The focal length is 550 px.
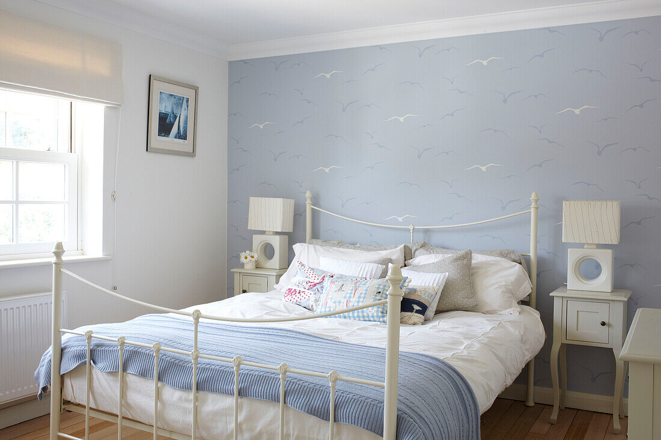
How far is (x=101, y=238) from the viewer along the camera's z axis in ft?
11.0

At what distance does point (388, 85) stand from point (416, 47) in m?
0.31

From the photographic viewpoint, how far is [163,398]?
2023 mm

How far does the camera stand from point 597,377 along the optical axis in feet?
10.6

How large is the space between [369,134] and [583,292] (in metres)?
1.72

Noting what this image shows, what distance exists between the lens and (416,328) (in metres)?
2.62

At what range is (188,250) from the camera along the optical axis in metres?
4.04

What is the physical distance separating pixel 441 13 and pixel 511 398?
245 cm

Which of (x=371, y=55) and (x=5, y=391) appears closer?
(x=5, y=391)

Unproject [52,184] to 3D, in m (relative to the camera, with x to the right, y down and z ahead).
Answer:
(-1.67, -0.21, 3.29)

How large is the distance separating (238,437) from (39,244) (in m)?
2.03

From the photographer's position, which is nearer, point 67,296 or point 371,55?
point 67,296

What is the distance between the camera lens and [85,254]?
3.43 m

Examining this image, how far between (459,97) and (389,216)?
922 millimetres

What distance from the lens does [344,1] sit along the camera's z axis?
3.21 m

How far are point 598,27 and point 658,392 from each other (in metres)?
2.74

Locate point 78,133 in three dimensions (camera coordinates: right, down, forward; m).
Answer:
(-1.57, -0.54, 3.41)

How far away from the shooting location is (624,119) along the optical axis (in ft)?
10.4

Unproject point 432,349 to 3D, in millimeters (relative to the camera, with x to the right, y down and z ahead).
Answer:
(407, 514, 2174)

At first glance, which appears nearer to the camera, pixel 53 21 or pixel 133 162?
pixel 53 21

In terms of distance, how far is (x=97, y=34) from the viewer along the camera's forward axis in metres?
3.28
